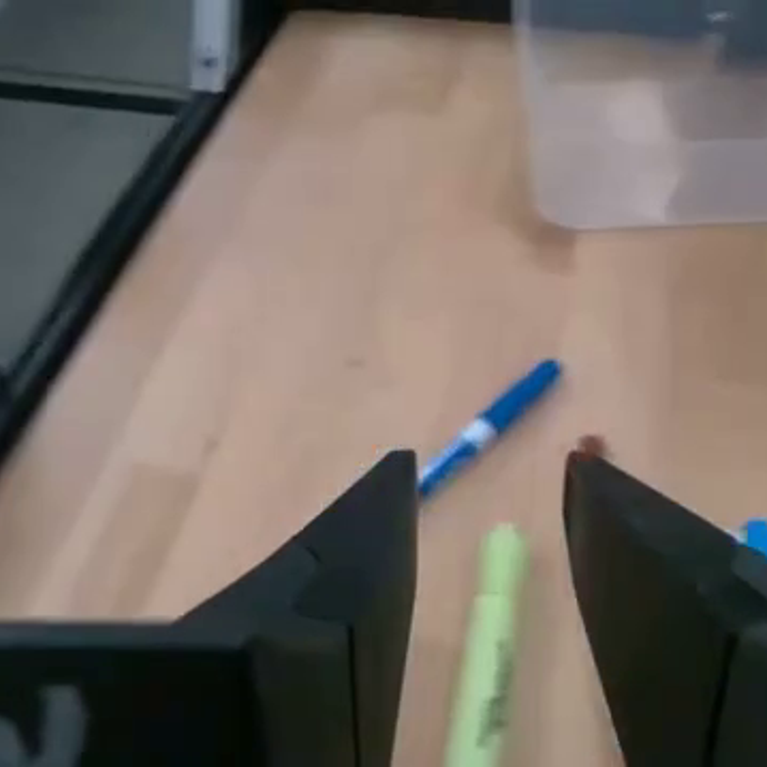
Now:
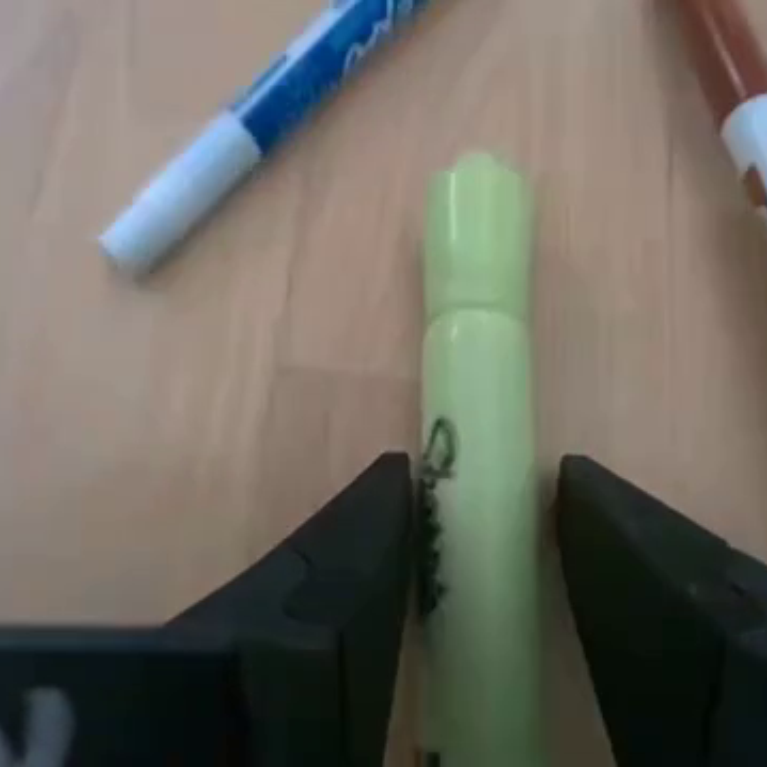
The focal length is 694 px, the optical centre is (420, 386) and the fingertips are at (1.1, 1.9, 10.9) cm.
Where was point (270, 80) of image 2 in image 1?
[431, 465]
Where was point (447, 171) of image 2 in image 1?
[490, 531]
